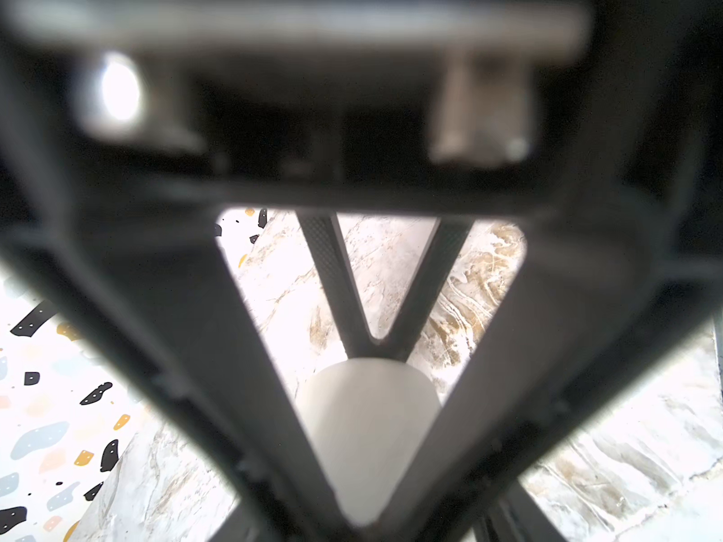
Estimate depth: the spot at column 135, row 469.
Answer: 48 cm.
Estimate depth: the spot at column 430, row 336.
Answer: 31 cm.
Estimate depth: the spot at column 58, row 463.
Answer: 49 cm.
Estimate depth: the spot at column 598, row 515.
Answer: 17 cm.
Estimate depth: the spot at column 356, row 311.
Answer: 10 cm.
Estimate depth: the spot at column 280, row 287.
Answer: 54 cm.
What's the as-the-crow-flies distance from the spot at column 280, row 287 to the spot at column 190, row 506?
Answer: 30 cm.
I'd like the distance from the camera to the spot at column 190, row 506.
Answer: 37 cm.
